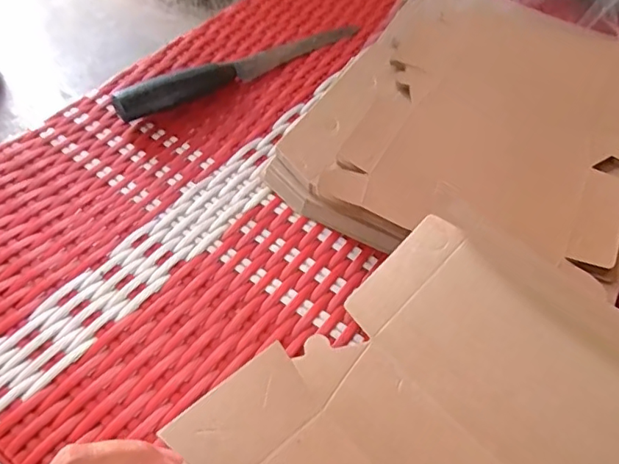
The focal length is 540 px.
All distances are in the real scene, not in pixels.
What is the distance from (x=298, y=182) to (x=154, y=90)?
0.481 feet

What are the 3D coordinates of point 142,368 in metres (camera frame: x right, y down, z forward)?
(-0.098, 0.081, 0.321)

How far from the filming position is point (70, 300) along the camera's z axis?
344 mm

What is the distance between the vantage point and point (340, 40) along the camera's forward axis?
0.531 metres

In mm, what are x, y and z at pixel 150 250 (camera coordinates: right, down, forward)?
(-109, 13, 371)

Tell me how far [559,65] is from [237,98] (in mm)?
283

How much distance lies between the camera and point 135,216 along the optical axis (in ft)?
1.283

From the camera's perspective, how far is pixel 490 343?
0.314 meters

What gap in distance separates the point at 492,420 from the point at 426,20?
1.232ft

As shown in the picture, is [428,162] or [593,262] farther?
[428,162]

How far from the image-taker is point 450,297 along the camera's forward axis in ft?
1.074

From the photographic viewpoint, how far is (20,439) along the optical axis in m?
0.292

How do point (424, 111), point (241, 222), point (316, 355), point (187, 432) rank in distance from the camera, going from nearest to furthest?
point (187, 432) < point (316, 355) < point (241, 222) < point (424, 111)

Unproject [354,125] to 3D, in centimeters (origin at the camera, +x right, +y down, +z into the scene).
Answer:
(3.5, -8.3, 42.3)

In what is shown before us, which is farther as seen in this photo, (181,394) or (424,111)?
(424,111)

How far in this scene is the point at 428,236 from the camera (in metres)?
0.347

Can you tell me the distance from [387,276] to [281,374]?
9.0cm

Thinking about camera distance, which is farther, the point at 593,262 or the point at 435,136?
the point at 435,136

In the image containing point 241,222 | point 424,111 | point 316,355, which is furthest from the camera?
point 424,111

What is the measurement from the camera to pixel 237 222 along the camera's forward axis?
39.4cm

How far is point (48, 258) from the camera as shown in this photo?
14.26 inches

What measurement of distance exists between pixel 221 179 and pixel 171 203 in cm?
4.3

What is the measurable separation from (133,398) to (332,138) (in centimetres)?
23.1
